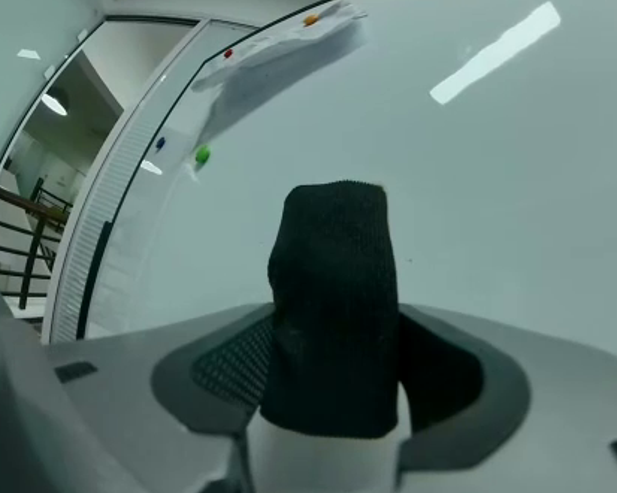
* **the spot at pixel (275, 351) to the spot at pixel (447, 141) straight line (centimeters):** 15.6
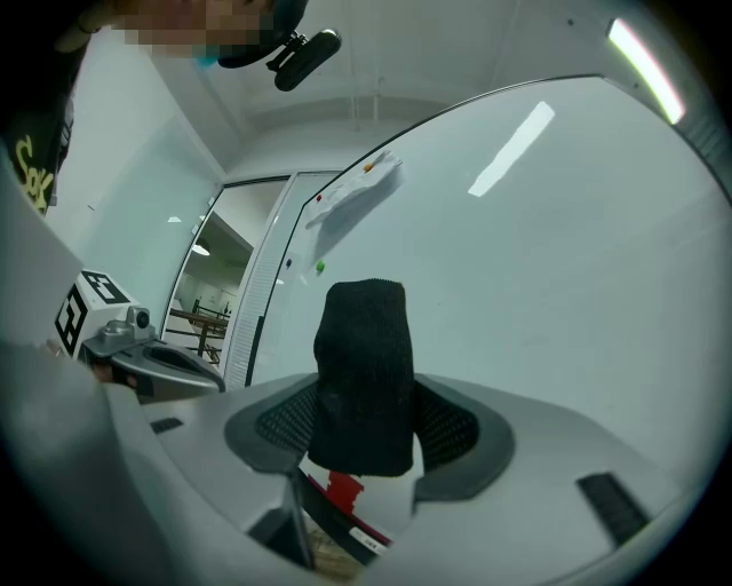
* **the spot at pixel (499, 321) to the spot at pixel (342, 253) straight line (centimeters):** 30.2
